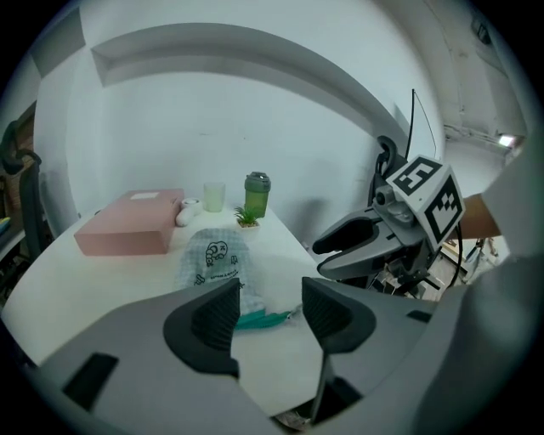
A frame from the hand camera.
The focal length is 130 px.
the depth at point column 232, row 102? approximately 429 mm
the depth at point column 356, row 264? approximately 116 mm
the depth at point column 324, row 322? approximately 61 mm
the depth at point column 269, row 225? approximately 416 mm
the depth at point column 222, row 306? approximately 65 mm
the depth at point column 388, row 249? approximately 101 mm
